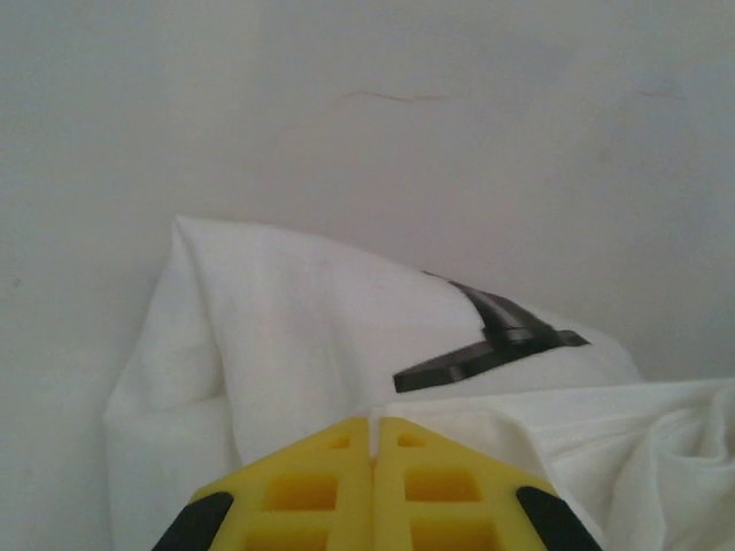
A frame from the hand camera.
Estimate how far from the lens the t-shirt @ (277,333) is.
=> 7 inches
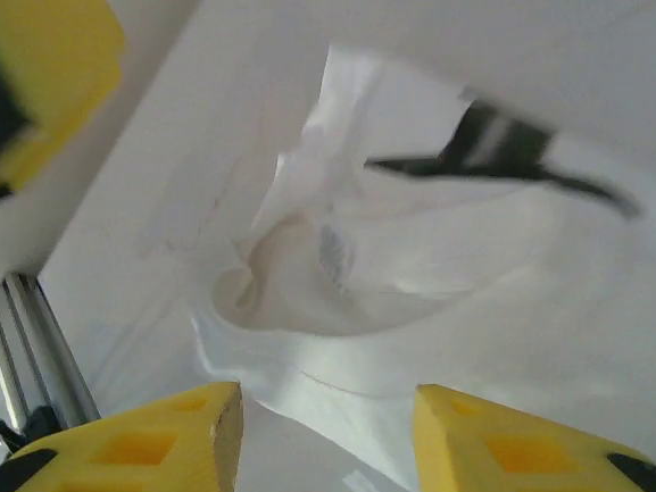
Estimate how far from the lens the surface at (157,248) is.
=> 15 inches
